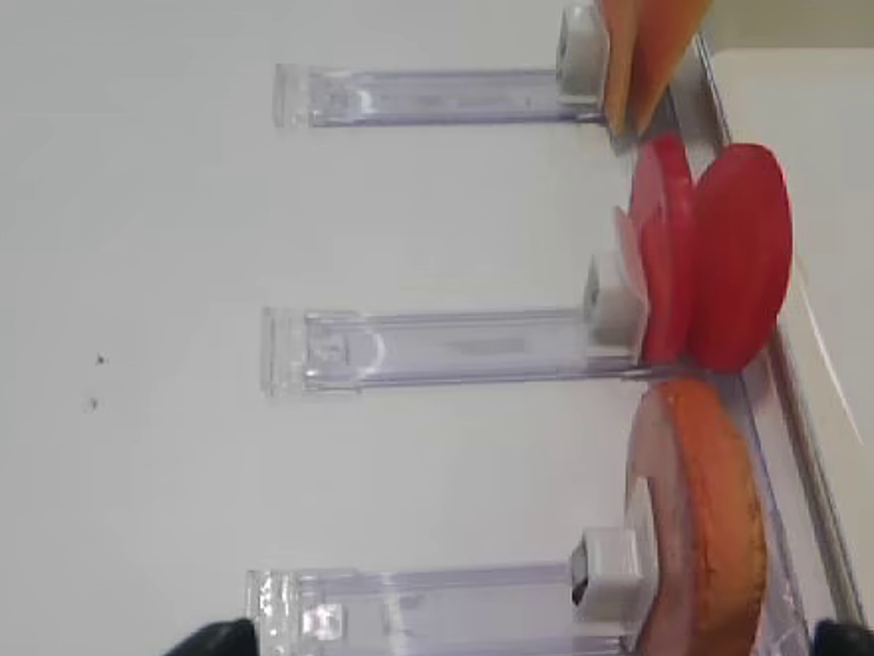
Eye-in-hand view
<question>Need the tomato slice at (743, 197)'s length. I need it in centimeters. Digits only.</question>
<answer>7.8</answer>
